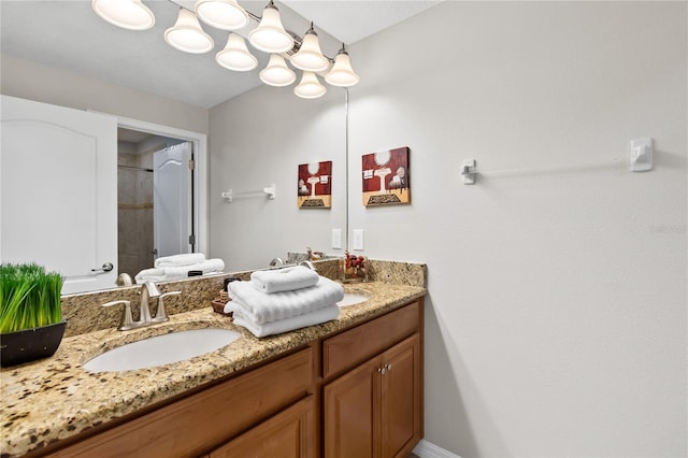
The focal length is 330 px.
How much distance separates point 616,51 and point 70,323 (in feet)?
6.98

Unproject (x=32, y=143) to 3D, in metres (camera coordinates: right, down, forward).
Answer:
(-0.90, -0.25, 0.95)

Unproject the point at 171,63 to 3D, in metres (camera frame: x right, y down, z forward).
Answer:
(-0.67, -0.64, 1.27)

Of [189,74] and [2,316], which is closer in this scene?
[2,316]

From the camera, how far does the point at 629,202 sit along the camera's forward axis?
121 cm

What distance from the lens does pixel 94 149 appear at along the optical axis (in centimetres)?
107

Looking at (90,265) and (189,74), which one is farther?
(189,74)

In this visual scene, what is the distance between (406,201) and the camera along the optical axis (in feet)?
5.88

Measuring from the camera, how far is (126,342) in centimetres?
100

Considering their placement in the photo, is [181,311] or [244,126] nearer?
[181,311]

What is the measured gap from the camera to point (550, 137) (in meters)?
1.38

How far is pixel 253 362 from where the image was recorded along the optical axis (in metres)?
0.88

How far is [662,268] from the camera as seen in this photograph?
1.16 m

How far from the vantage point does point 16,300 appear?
2.54ft

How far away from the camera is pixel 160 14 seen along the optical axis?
1220mm

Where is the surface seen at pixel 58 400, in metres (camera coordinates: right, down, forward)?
(-0.56, 0.34, 0.64)

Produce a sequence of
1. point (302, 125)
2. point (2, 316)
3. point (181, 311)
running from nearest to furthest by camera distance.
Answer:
point (2, 316)
point (181, 311)
point (302, 125)

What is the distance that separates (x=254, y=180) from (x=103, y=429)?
3.84 feet

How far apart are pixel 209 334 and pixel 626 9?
6.34 feet

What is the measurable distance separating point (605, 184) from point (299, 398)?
4.51 feet

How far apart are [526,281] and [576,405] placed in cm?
52

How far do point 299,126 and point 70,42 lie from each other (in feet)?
3.45

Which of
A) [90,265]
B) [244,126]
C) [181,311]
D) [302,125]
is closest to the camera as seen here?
[90,265]
